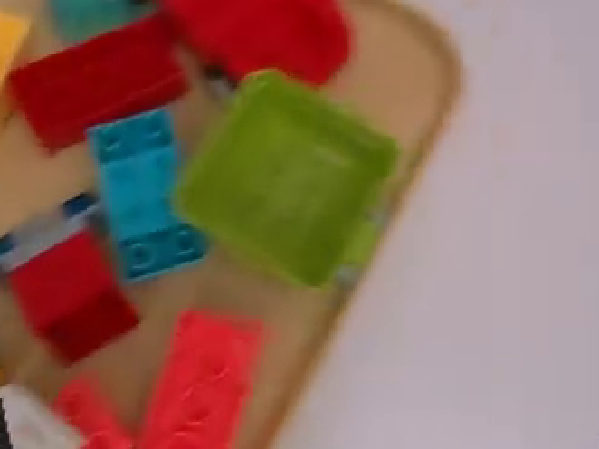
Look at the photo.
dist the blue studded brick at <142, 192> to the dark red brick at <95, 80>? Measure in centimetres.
5.1 centimetres
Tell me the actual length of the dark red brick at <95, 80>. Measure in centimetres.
6.6 centimetres
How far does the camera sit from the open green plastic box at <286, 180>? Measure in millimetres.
276 millimetres
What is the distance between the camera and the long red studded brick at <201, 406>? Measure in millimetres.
259 millimetres
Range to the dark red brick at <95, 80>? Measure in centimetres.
28.7 centimetres
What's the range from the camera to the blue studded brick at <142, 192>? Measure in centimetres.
27.7 centimetres
